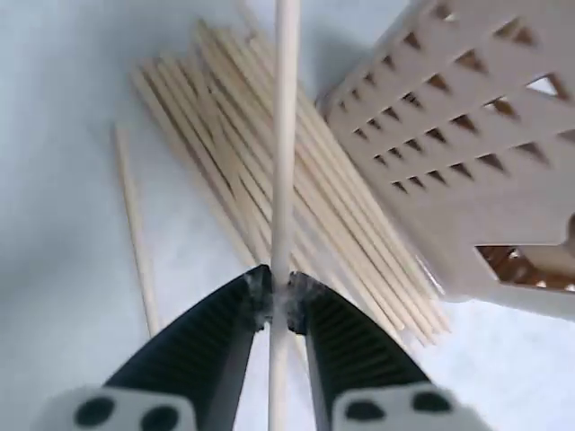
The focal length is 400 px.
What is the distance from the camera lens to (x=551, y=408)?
9.71 inches

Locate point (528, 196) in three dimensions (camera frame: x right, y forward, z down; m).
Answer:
(0.076, 0.133, -0.006)

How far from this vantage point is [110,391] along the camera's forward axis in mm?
77

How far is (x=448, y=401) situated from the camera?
7.6cm

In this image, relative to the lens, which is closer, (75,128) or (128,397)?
(128,397)

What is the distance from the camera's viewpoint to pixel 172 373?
8.7 cm

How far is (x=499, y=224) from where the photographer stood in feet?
0.509

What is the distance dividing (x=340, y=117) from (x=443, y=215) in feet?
0.227

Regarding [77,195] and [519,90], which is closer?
[519,90]

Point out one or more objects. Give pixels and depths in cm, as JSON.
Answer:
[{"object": "cream perforated plastic basket", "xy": [468, 161], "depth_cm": 14.5}]

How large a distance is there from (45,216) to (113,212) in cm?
2.9

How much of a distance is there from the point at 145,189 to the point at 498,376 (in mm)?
224

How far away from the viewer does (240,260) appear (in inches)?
8.19

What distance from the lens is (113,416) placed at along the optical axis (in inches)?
2.80

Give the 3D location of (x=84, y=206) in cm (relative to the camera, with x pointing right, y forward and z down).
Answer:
(-10.0, 19.3, -0.5)

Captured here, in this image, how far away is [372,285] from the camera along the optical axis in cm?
22.3

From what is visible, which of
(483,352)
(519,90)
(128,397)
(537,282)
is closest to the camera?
(128,397)

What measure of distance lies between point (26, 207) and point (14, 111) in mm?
45
